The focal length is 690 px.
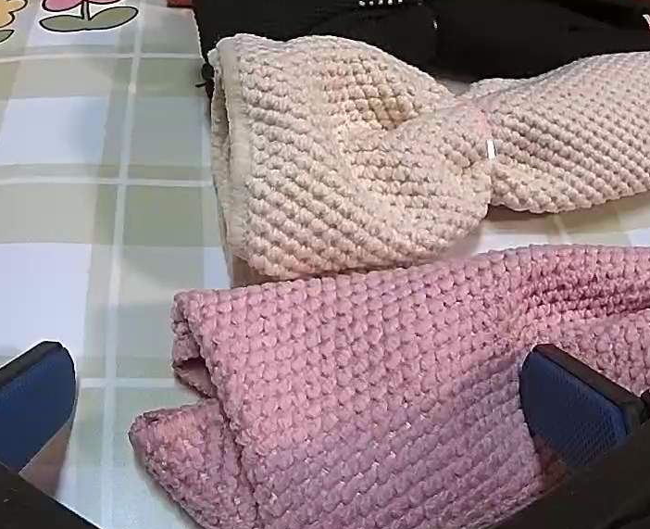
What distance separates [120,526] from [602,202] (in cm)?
16.4

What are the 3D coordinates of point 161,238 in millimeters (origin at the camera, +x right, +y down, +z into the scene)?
(-45, -7, 185)

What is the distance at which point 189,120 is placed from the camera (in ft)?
0.702

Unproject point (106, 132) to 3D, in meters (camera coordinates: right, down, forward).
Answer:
(-0.068, -0.040, 0.207)

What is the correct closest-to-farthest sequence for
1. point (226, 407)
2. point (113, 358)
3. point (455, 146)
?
point (226, 407)
point (113, 358)
point (455, 146)

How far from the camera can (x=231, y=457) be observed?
14.0 centimetres

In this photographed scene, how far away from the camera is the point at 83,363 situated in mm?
160

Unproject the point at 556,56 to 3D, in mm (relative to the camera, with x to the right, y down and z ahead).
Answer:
(83, -72, 229)

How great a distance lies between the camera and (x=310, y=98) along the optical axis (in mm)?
166

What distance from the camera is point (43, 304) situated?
0.168 metres

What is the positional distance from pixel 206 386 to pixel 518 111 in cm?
11.7

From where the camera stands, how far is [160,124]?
21.2 centimetres

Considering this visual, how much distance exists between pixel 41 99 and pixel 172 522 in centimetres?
14.7

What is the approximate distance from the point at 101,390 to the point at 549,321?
0.352 ft

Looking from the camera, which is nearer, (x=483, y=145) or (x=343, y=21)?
(x=483, y=145)

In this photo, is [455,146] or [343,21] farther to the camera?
[343,21]

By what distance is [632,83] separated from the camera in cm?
20.6

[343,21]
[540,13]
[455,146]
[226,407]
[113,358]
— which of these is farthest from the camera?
[540,13]

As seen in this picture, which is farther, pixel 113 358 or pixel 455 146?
pixel 455 146

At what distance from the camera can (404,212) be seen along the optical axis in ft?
0.579

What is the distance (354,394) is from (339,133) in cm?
7.2

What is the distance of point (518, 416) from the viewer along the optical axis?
14.4 centimetres

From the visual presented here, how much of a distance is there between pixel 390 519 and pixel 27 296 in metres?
0.106
